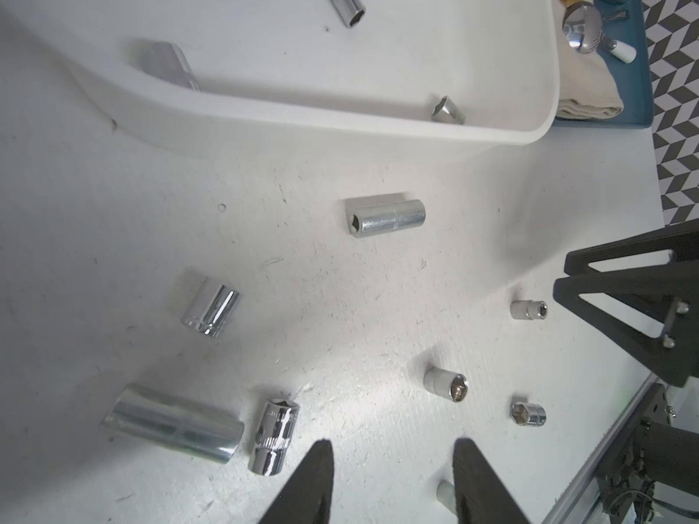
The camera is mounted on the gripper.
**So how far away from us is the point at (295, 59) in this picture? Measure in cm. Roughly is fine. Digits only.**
17

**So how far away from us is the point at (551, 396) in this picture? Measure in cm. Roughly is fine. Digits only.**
26

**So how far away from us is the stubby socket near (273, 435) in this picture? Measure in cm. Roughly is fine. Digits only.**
13

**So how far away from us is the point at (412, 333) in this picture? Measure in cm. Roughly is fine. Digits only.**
19

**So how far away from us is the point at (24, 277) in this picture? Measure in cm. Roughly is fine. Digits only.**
12

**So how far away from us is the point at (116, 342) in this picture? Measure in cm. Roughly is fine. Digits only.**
13

